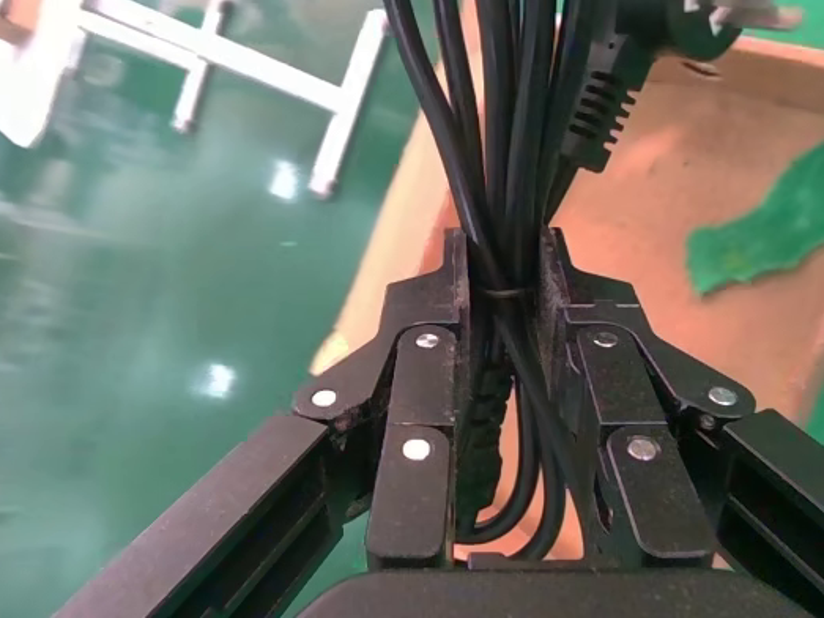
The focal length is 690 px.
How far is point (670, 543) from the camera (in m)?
0.079
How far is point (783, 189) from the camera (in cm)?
29.0
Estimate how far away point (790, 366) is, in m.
0.277
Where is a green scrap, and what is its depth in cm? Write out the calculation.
Pixel: (785, 218)
Endpoints: (776, 183), (820, 246)
Size in the image = √((820 - 776)² + (246 - 183)²) = 77 px
True size ≈ 3.2 cm
Depth = focal length × true size / size in the image = 690 × 3.2 / 77 = 28.7 cm
